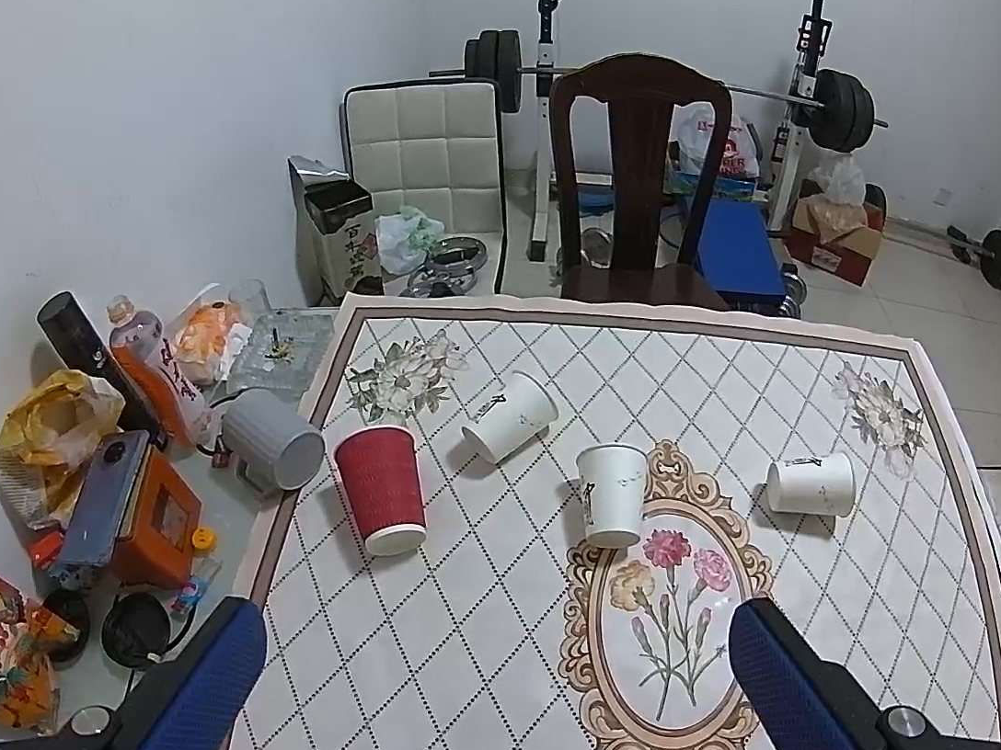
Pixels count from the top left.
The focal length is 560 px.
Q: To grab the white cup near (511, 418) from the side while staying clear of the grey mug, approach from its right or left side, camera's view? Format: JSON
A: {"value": "right"}
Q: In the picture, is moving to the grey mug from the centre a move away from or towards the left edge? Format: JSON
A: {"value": "towards"}
